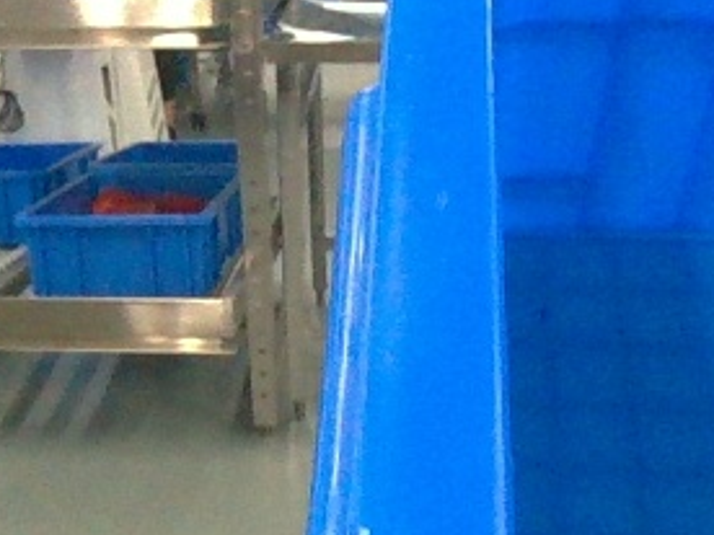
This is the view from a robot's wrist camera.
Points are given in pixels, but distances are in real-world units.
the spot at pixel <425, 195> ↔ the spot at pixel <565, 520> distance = 17 cm
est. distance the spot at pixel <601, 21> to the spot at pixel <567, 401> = 10 cm
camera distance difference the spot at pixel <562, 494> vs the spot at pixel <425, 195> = 15 cm
